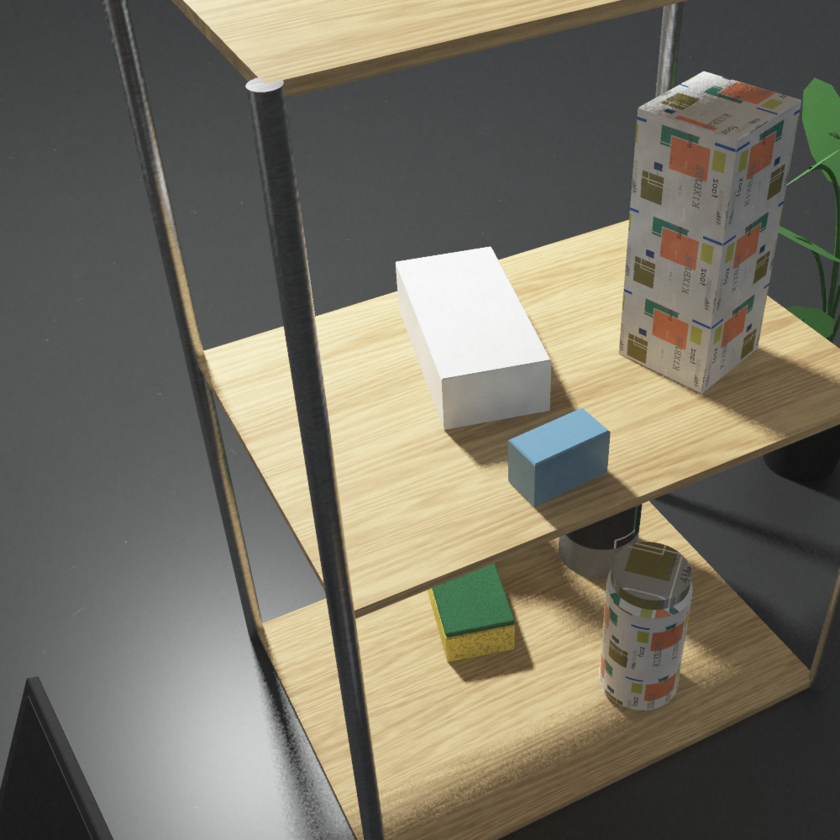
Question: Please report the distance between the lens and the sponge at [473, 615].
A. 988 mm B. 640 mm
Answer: A

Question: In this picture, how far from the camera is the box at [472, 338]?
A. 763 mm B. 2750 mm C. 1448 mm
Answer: A

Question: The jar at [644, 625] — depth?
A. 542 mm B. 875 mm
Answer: B

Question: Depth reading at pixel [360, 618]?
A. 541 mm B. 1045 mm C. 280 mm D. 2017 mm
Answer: B

